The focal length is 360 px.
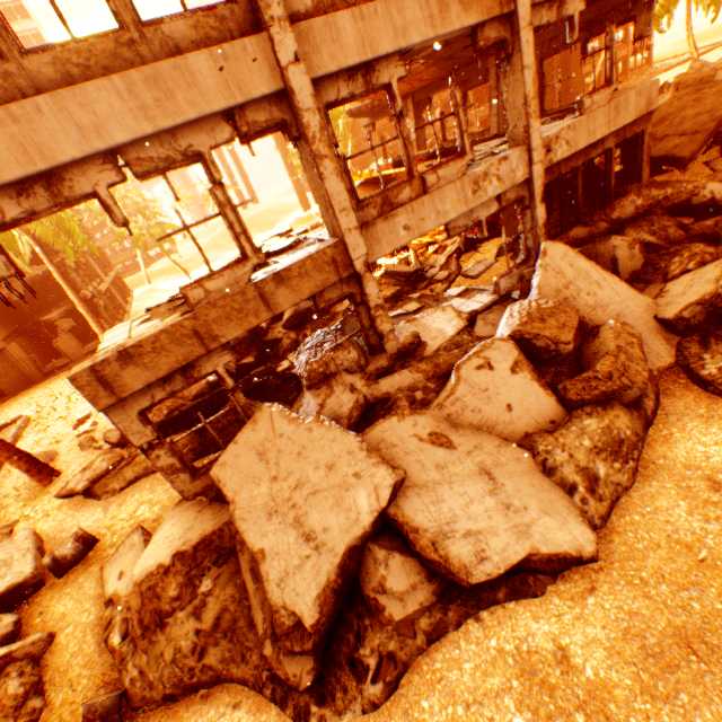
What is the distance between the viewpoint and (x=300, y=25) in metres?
5.29

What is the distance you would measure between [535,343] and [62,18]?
811cm

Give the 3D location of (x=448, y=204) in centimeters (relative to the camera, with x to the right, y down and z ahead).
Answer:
(182, -324, 750)

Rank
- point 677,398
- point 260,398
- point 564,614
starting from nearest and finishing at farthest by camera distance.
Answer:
point 564,614, point 677,398, point 260,398

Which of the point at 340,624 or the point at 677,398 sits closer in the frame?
the point at 340,624

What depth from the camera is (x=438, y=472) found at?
219 inches

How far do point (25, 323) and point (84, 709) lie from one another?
29.7m

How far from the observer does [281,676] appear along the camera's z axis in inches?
176

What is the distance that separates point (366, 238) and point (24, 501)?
1287 cm

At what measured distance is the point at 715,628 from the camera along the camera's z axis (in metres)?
3.86

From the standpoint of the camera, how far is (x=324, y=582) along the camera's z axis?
436 cm

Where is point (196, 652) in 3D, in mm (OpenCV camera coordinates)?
(-2437, 4329, 5359)

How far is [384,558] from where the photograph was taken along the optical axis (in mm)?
4711

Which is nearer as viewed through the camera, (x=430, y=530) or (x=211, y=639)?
(x=430, y=530)

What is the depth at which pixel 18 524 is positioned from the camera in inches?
391

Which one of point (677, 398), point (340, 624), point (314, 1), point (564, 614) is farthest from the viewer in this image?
point (677, 398)

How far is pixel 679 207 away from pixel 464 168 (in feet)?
19.8

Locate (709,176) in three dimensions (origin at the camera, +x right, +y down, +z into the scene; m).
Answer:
(10.00, -5.30, 10.38)

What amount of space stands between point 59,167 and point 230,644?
692cm

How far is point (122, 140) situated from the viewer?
15.4 feet

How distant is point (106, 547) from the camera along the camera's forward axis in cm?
782

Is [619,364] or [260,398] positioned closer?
[619,364]

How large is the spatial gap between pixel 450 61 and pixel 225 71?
11.4m
